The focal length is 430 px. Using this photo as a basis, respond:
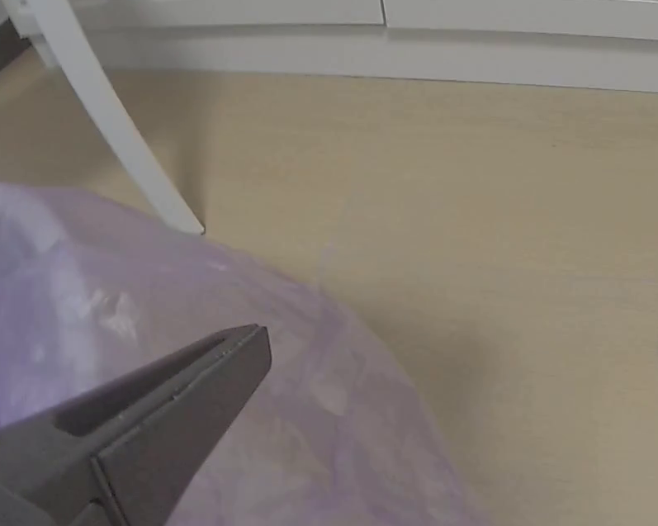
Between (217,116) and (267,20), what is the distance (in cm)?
14.4

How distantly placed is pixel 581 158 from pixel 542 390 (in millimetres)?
237

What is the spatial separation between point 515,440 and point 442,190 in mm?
231

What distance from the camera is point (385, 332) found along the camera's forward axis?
13.50 inches

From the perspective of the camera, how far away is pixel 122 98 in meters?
0.655

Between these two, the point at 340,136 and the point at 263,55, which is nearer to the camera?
the point at 340,136

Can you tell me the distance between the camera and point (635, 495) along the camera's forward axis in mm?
228

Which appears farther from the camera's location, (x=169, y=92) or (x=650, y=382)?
(x=169, y=92)

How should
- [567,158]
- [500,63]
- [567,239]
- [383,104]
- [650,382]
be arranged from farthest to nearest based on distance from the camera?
1. [383,104]
2. [500,63]
3. [567,158]
4. [567,239]
5. [650,382]

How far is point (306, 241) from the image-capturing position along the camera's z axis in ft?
1.346

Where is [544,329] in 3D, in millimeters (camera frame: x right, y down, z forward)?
(157, 57, 304)

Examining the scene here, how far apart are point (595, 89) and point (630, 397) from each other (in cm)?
35.8

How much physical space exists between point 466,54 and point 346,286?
0.300 m

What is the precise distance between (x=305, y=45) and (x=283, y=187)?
208 millimetres

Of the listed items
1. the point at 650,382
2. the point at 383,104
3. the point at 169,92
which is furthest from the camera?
the point at 169,92

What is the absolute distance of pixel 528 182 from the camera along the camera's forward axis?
0.375 metres

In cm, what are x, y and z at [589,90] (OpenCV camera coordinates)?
(30.5, -19.2, 41.2)

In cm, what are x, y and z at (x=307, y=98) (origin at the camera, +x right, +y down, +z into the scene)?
(-3.4, -20.8, 53.7)

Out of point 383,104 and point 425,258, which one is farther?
point 383,104

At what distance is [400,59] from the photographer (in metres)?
0.481

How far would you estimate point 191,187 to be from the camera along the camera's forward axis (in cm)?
49.1

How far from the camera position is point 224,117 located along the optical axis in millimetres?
555

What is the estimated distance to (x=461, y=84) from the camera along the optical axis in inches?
18.75
